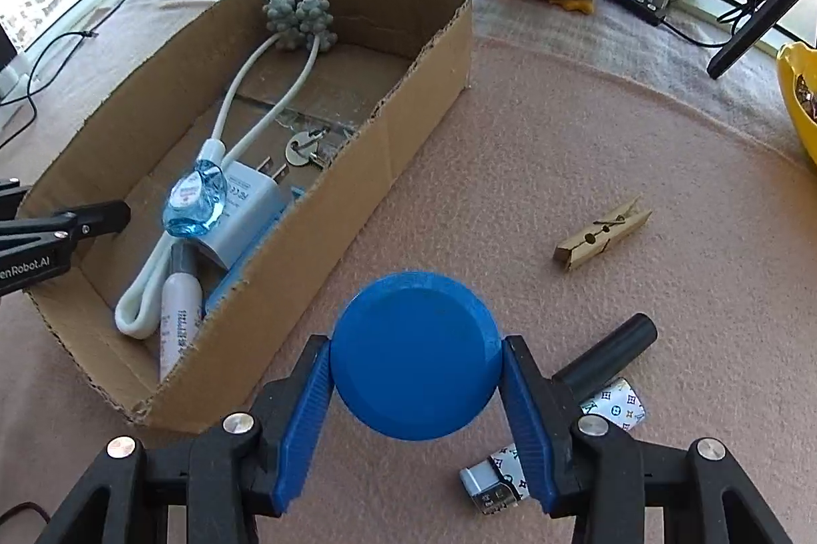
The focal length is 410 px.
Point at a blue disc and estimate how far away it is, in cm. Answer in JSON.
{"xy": [414, 346], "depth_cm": 11.0}
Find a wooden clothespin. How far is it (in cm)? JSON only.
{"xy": [618, 223], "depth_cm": 18.7}
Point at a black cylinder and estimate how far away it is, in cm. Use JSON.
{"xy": [592, 370], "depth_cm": 15.3}
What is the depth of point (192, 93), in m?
0.241
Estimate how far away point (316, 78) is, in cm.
25.3
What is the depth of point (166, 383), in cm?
10.7
